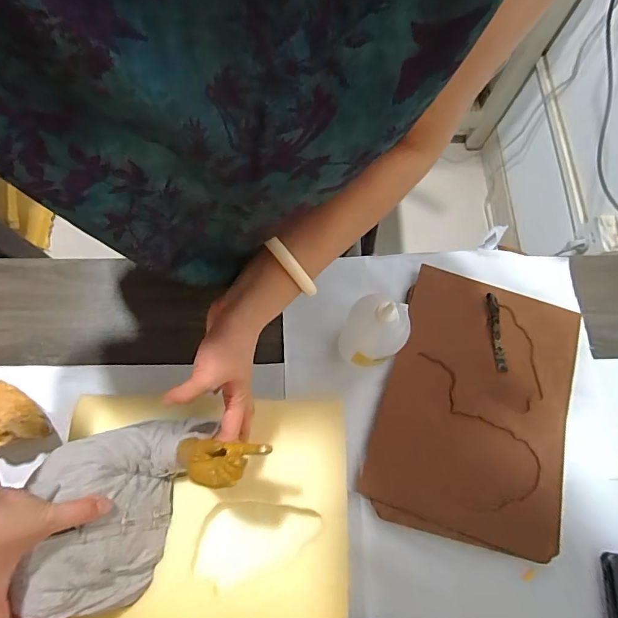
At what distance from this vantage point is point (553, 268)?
2.111 ft

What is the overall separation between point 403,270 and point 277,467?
1.141ft

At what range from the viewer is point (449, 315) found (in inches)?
24.39

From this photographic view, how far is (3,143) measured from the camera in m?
0.206

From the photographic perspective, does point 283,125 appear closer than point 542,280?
Yes

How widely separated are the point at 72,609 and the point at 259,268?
348 mm

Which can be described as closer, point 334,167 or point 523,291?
point 334,167

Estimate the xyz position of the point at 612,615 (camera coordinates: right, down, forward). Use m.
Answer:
(0.366, 0.370, 0.540)

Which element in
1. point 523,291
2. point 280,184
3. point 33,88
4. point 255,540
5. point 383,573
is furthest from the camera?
point 523,291

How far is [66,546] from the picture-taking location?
14.55 inches

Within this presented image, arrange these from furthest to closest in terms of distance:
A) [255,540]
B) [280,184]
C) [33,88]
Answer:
[255,540] → [280,184] → [33,88]

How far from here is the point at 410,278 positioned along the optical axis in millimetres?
661

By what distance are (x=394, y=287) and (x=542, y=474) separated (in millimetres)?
314

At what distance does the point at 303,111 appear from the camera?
0.220 metres

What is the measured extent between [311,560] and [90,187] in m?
0.434

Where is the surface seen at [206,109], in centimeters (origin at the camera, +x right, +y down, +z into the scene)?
(-5.1, -9.9, 20.4)

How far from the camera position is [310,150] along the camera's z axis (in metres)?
0.240

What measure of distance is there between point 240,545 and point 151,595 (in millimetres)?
100

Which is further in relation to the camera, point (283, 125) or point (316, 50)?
point (283, 125)

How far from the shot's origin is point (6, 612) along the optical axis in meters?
0.348

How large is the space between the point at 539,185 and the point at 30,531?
129.6 centimetres

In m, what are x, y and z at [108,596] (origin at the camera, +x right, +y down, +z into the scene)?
(-0.192, 0.275, 0.411)

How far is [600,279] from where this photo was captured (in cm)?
68.4
